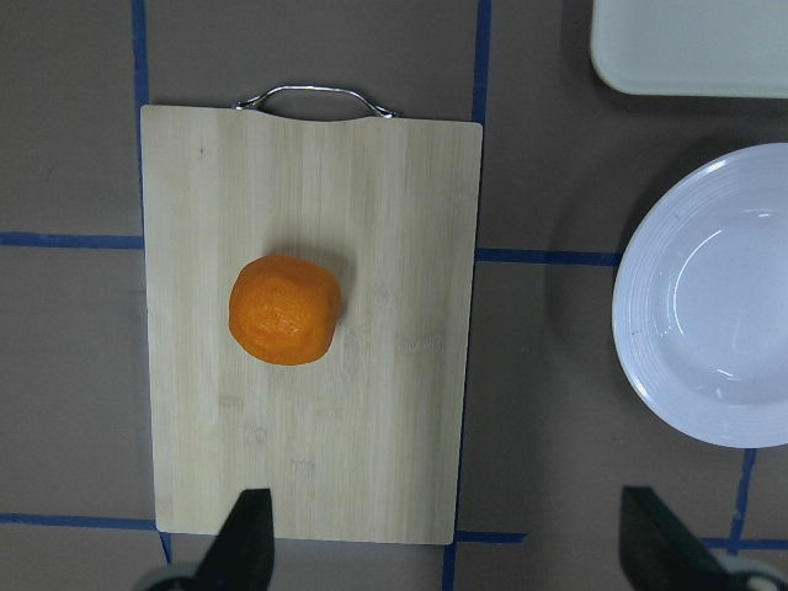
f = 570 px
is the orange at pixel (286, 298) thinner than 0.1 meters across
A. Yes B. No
A.
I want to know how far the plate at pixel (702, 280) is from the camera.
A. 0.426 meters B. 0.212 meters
A.
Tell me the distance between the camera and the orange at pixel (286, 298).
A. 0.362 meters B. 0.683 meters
A.
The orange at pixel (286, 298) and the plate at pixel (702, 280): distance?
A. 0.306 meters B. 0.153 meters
A.
